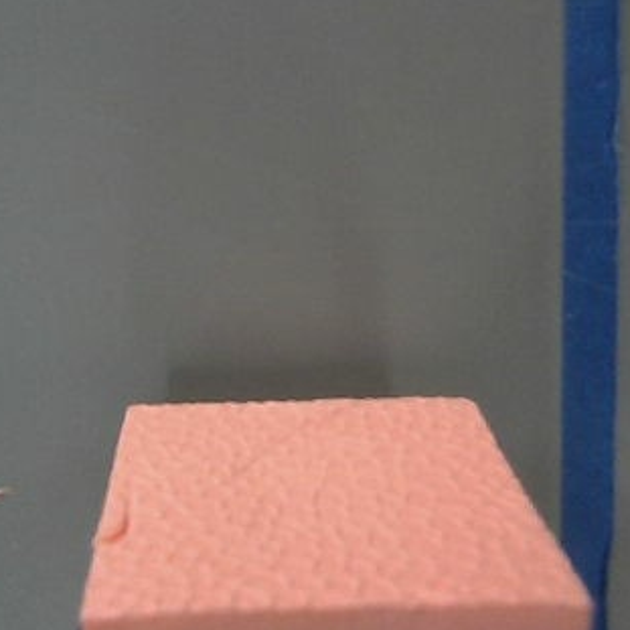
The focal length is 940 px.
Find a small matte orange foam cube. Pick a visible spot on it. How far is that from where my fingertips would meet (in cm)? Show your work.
Where the fingertips would meet: pixel (305, 623), depth ≈ 16.0 cm
Small matte orange foam cube: pixel (333, 584), depth ≈ 10.5 cm
Ahead = object depth - fingertip depth = 10.5 - 16.0 = -5.5 cm
Right of the fingertips ≈ -0.1 cm
Down from the fingertips ≈ -2.4 cm
Distance = √(ahead² + right² + down²) = √((-5.5)² + (-0.1)² + (-2.4)²) = 6.0 cm
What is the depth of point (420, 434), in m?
0.136
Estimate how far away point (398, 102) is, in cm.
16.6
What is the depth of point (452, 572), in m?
0.107
